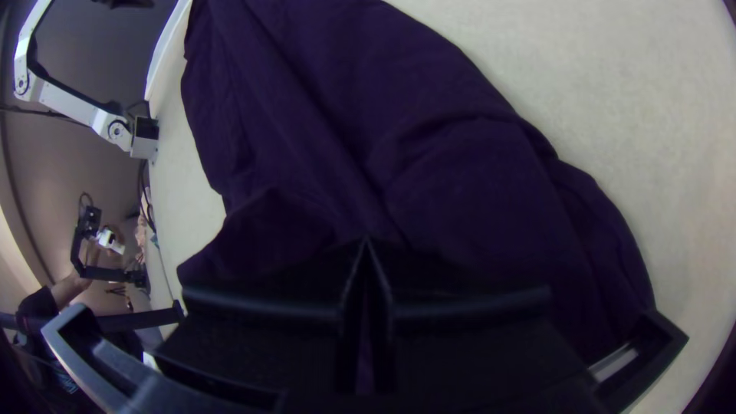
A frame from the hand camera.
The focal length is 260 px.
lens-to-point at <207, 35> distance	0.228m
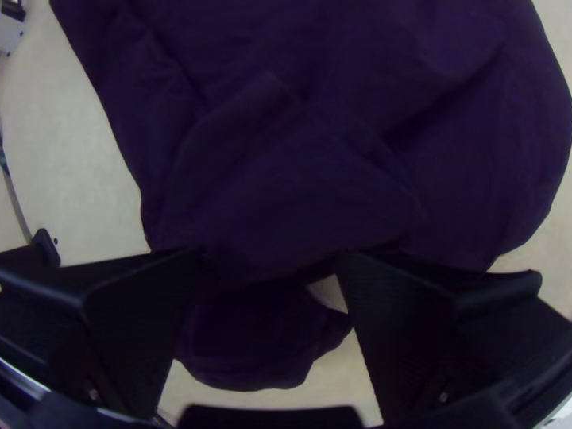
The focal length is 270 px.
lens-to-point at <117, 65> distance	0.151m
